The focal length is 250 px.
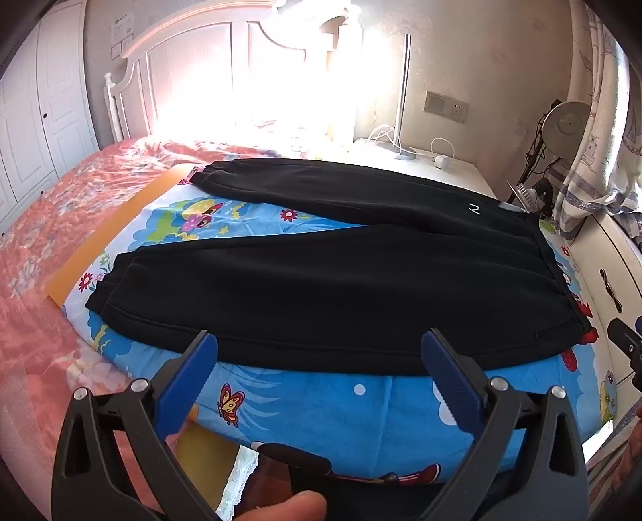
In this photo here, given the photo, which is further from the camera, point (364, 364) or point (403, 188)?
point (403, 188)

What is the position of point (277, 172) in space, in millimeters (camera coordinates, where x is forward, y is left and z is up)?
(557, 104, 219)

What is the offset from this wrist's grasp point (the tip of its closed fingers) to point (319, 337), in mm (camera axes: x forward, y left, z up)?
(134, 1, -46)

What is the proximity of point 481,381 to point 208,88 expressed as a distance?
123.9 centimetres

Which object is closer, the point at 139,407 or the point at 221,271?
the point at 139,407

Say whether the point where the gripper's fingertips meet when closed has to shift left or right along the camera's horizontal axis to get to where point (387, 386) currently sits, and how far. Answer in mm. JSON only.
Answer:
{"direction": "right", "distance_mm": 71}

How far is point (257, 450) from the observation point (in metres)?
0.182

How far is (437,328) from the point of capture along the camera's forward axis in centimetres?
26.8

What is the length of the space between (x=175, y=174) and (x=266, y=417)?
67.9 cm

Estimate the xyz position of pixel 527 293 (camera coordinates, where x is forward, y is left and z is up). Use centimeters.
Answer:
(29.0, -32.6, -4.7)

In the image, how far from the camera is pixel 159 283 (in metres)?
0.310

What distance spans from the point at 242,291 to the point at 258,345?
0.076m

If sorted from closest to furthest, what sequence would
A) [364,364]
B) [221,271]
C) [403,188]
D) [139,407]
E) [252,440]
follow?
[139,407] < [252,440] < [364,364] < [221,271] < [403,188]

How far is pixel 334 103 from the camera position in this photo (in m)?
0.800

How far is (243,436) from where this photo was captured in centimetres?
19.3

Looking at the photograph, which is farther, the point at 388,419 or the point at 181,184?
the point at 181,184

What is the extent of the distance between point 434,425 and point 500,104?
41.18 inches

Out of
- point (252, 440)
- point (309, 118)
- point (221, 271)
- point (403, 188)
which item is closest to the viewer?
point (252, 440)

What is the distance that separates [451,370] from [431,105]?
970 millimetres

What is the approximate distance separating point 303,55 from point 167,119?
0.793 m

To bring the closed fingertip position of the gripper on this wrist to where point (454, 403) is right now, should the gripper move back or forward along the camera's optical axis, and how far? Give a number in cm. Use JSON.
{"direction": "back", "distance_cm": 5.9}

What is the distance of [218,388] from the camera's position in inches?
8.97

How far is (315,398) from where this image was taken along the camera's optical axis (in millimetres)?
227

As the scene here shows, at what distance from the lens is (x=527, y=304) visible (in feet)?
0.916

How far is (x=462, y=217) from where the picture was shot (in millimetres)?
436

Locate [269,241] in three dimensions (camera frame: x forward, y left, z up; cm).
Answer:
(36.1, 7.6, 3.3)

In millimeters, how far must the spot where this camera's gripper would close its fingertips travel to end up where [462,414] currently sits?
85
